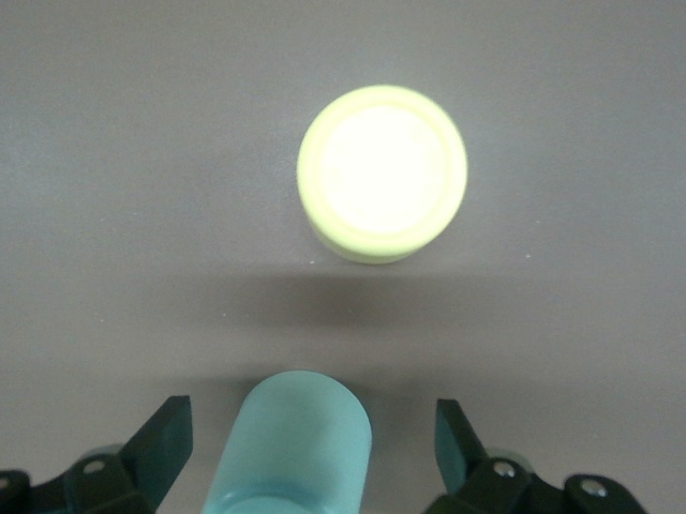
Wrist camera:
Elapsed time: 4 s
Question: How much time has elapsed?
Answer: 4 seconds

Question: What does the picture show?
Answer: A robot gripper's two black fingers are near a light blue cylindrical object, with a pale yellow-green round object beyond it on a plain grey surface.

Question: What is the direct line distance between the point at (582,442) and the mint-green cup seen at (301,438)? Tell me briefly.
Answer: About 15.8 centimeters, straight-line.

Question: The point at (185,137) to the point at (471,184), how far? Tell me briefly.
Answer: approx 15.2 centimeters

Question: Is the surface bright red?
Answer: No, the surface is grey.

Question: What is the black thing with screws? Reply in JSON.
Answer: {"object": "gripper finger"}

